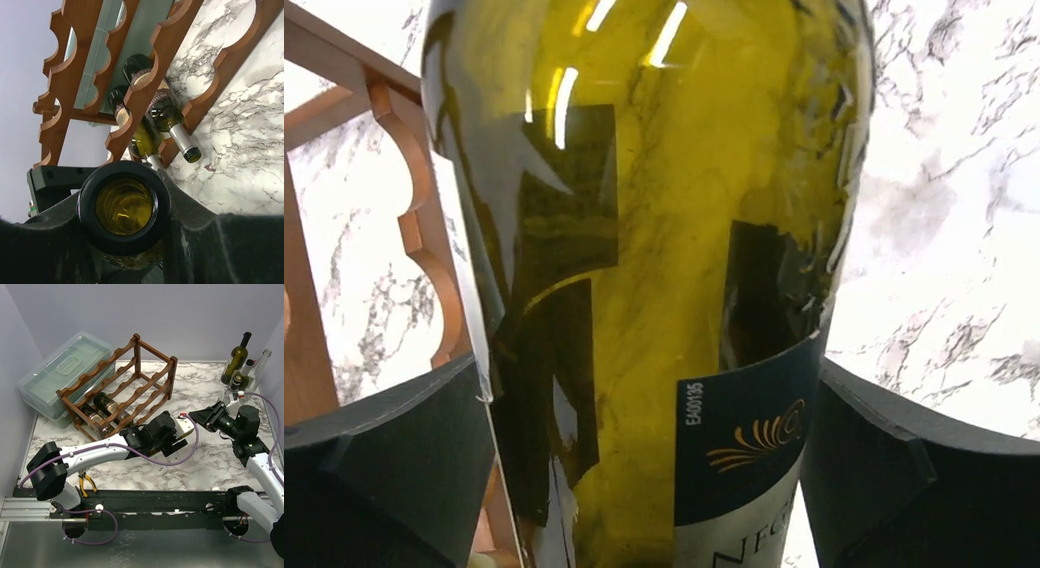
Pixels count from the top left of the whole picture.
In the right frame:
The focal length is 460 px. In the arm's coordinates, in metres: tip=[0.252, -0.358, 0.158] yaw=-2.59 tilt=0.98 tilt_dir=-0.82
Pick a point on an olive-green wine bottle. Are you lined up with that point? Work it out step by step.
Olive-green wine bottle: at (640, 237)
Where the gripper would land if lowered vertically: (718, 336)
Gap right in the picture ≈ 0.026 m (as if seen from straight overhead; perspective puts the point's pixel left of the landing spot)
Gap up in the picture ≈ 0.020 m
Picture right, in the arm's axes = (cos(yaw), sin(yaw)) = (cos(-2.59), sin(-2.59)) = (-0.852, -0.524)
Picture up, in the arm's axes = (-sin(yaw), cos(yaw)) = (0.524, -0.852)
Move = gap right × picture right + gap up × picture up = 0.026 × (-0.852, -0.524) + 0.020 × (0.524, -0.852) = (-0.012, -0.031) m
New position = tip + move = (0.252, -0.358) + (-0.012, -0.031) = (0.240, -0.389) m
Length of the move = √((-0.012)² + (-0.031)²) = 0.033 m
Lined up (within 0.02 m)? 0.033 ≥ 0.02, so no
